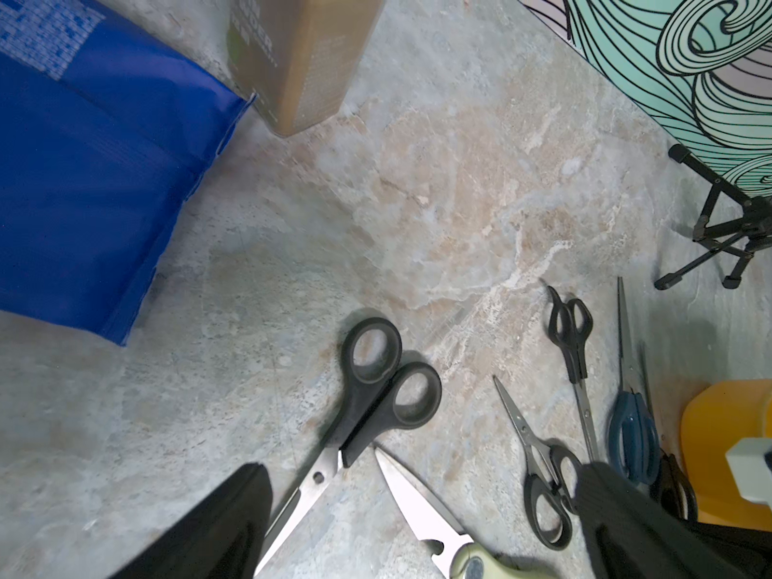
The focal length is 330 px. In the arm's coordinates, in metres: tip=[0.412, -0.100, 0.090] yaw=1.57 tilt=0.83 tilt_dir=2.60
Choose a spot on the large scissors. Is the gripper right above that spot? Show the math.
Large scissors: pixel (370, 411)
Where the gripper would land: (348, 436)
Error right in the image ≈ 0.012 m
Error up in the image ≈ 0.010 m
Image right, in the arm's axes = (cos(yaw), sin(yaw)) = (cos(1.57), sin(1.57)) = (0.001, 1.000)
Image up, in the arm's axes = (-sin(yaw), cos(yaw)) = (-1.000, 0.001)
Move = error right × image right + error up × image up = 0.012 × (0.001, 1.000) + 0.010 × (-1.000, 0.001) = (-0.010, 0.012) m
Goal = tip + move = (0.412, -0.100) + (-0.010, 0.012) = (0.402, -0.088) m
Length of the move = √((-0.010)² + 0.012²) = 0.016 m
Lined up (within 0.02 m)? 0.016 < 0.02, so yes
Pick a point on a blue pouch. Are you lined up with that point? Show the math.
Blue pouch: pixel (100, 121)
Where the gripper would land: (348, 436)
Error right in the image ≈ -0.102 m
Error up in the image ≈ 0.111 m
Image right, in the arm's axes = (cos(yaw), sin(yaw)) = (cos(1.57), sin(1.57)) = (0.001, 1.000)
Image up, in the arm's axes = (-sin(yaw), cos(yaw)) = (-1.000, 0.001)
Move = error right × image right + error up × image up = -0.102 × (0.001, 1.000) + 0.111 × (-1.000, 0.001) = (-0.111, -0.102) m
Goal = tip + move = (0.412, -0.100) + (-0.111, -0.102) = (0.301, -0.202) m
Length of the move = √((-0.111)² + (-0.102)²) = 0.151 m
Lined up (within 0.02 m)? 0.151 ≥ 0.02, so no
